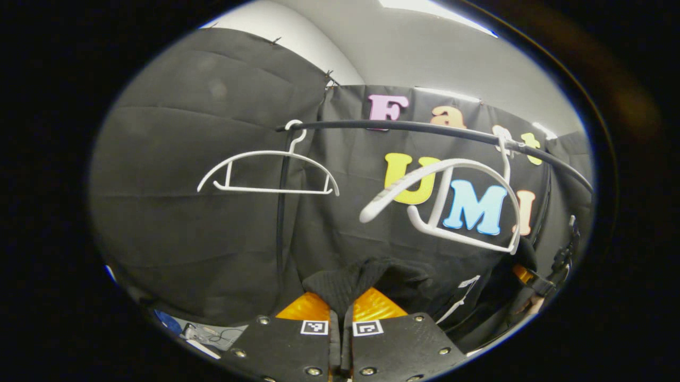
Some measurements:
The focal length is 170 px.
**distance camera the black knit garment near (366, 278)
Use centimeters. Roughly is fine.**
Its depth is about 12 centimeters.

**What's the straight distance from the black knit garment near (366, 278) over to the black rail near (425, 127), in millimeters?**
I get 286 millimeters.

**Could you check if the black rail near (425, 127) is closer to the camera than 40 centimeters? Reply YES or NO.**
YES

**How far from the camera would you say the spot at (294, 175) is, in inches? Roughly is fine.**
42 inches, roughly.

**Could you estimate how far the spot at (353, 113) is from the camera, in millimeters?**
Depth: 1131 millimeters.

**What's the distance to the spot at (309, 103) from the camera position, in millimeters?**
Approximately 1102 millimeters.

